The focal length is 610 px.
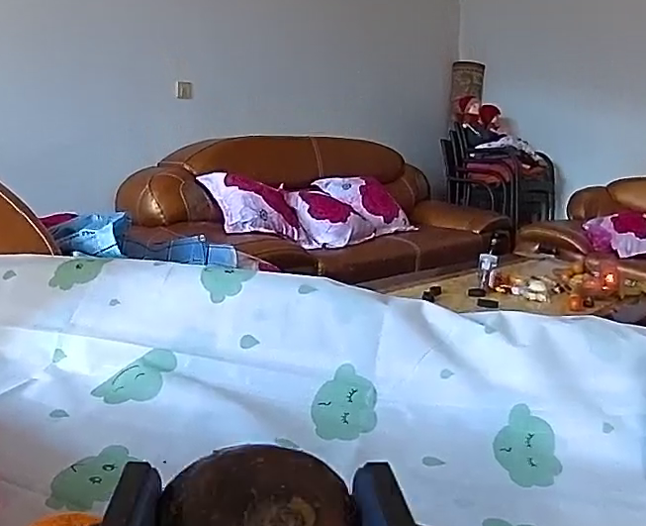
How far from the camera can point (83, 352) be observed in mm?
426

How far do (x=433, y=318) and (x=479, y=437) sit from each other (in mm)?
97

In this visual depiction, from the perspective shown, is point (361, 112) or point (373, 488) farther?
point (361, 112)

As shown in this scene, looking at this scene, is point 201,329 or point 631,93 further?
point 631,93

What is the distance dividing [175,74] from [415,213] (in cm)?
157.7

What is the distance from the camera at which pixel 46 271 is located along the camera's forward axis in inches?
19.12

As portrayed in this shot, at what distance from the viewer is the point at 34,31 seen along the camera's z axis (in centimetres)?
233.5

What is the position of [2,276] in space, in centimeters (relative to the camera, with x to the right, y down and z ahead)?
(-28.2, 0.8, 48.5)

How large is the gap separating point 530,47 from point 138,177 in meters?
3.08

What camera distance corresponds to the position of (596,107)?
12.826 ft

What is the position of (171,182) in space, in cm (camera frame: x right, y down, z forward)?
(-66.0, -36.0, 261.2)

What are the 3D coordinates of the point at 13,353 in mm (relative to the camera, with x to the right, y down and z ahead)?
(-242, 68, 429)

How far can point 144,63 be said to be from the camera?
9.093 feet

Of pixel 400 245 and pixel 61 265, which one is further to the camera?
pixel 400 245

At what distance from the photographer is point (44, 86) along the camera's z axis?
242.4 cm

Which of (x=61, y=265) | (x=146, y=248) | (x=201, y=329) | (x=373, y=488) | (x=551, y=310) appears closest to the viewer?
(x=373, y=488)

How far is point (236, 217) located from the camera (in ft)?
8.26

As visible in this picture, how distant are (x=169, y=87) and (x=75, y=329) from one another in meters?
2.68

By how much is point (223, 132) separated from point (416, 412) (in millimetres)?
2960

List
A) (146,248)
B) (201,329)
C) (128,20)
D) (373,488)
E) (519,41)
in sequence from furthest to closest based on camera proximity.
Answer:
(519,41) > (128,20) > (146,248) > (201,329) > (373,488)

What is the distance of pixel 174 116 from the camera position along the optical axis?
2.94 metres

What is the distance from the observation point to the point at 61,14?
2.41 m

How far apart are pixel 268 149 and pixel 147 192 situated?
0.77m
